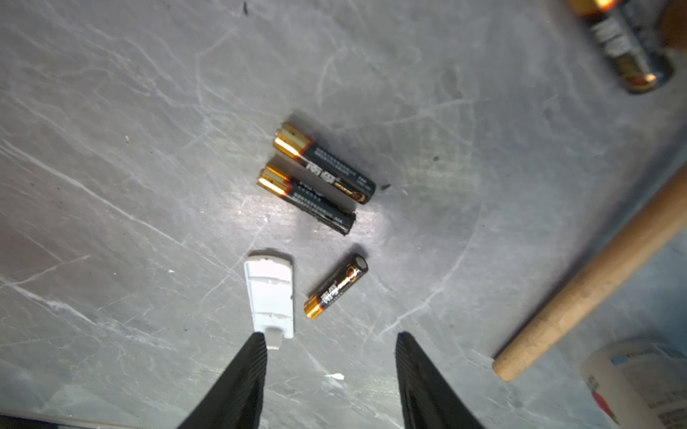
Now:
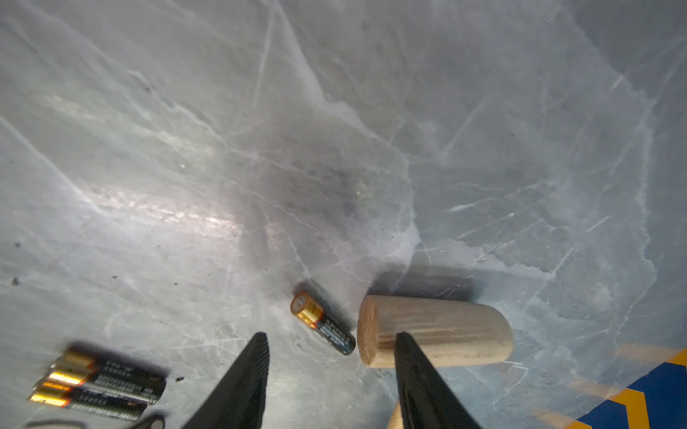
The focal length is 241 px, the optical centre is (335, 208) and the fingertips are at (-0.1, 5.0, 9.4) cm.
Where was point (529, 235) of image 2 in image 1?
out of view
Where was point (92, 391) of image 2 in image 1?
[307, 183]
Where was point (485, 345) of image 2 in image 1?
out of view
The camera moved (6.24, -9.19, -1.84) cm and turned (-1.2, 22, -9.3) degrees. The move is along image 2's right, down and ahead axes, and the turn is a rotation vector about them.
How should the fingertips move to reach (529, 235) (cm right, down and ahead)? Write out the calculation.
In image 1: out of view, so can't triangulate
Depth ≈ 12.0 cm
Right of the camera = (x - centre x) × depth / focal length = (529 - 335) × 12.0 / 241 = 9.7 cm
Down from the camera = (y - centre y) × depth / focal length = (235 - 208) × 12.0 / 241 = 1.3 cm
Offset = (right, down, depth) - fingertips = (9.7, 1.3, 12.0) - (-0.1, 5.0, 9.4) = (9.8, -3.7, 2.6) cm
Between the fingers? no
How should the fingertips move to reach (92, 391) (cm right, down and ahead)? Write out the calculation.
In image 1: (307, 183)
Lens distortion: small
Corrected for the turn = (307, 183) rotated by (1.2, -22, 9.3) degrees = (209, 161)
Parallax in y = 161 - 391 = -230 px
Pixels from centre = 161 - 208 = -47 px
Depth = (focal length × move down - pixels from centre × move ahead) / parallax = (241 × (-9.19) - (-47) × (-1.84)) / (-230) = (-2214.79 - 86.48) / (-230) = -2301.27 / (-230) = 10.0 cm
Right of the camera ≈ -10.1 cm
Down from the camera ≈ 7.1 cm
Offset = (right, down, depth) - fingertips = (-10.1, 7.1, 10.0) - (-0.1, 5.0, 9.4) = (-10.0, 2.1, 0.6) cm
Between the fingers? no
